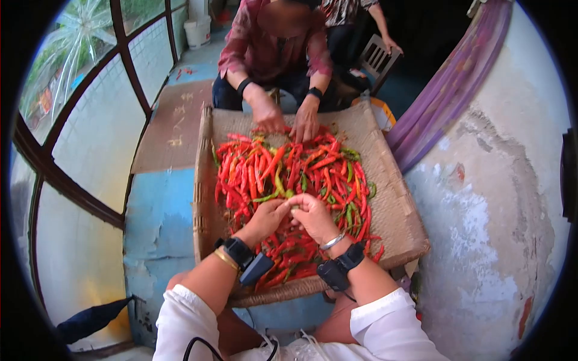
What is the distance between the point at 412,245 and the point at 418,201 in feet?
1.171

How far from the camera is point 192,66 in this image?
1322 millimetres

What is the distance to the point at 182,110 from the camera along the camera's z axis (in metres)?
1.036

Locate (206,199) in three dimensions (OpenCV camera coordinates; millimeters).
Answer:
(-204, 57, 399)

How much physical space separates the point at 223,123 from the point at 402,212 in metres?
0.643

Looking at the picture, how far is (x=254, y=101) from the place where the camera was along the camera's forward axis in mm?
491

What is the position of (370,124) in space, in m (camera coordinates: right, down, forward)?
(0.289, -0.190, 0.632)

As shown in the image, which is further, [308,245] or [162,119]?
[162,119]

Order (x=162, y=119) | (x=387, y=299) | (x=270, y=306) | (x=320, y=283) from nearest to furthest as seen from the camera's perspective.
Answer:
1. (x=387, y=299)
2. (x=320, y=283)
3. (x=270, y=306)
4. (x=162, y=119)

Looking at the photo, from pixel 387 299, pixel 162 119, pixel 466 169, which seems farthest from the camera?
pixel 162 119

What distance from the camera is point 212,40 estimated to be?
5.247ft

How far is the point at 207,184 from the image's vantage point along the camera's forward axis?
43.1 cm

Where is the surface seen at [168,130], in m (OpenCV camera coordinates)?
(-0.783, -0.282, 0.943)

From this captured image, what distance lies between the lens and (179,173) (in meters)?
0.839

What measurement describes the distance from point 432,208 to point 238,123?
83.3cm

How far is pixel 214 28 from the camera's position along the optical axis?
148.8cm

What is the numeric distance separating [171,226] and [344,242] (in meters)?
0.758

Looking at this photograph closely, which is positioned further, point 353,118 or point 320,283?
point 353,118

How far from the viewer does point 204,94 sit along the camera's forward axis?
1144 millimetres

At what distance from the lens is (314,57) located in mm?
600

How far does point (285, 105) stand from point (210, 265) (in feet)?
3.503

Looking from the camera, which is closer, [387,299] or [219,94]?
[387,299]

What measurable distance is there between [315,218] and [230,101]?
0.499 m
